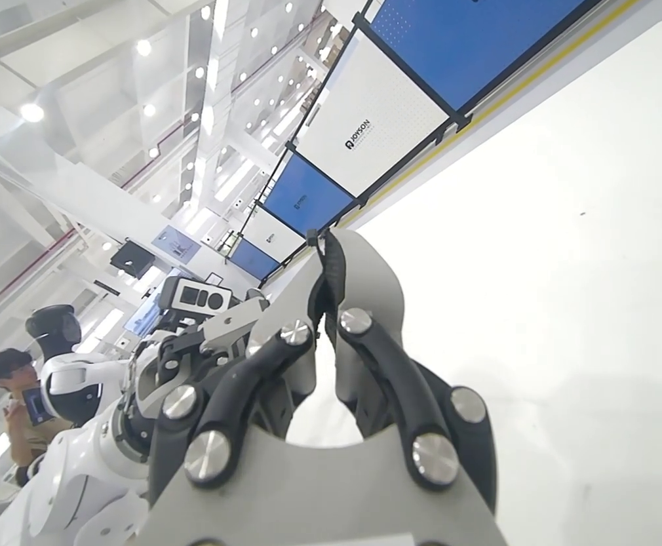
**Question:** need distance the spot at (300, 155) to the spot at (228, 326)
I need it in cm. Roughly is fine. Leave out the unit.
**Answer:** 326

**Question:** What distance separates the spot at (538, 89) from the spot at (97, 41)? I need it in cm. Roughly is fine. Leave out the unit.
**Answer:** 615

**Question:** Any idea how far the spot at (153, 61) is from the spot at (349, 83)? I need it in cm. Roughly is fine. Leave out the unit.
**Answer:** 532

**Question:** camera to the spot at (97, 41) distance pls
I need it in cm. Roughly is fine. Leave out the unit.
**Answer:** 437

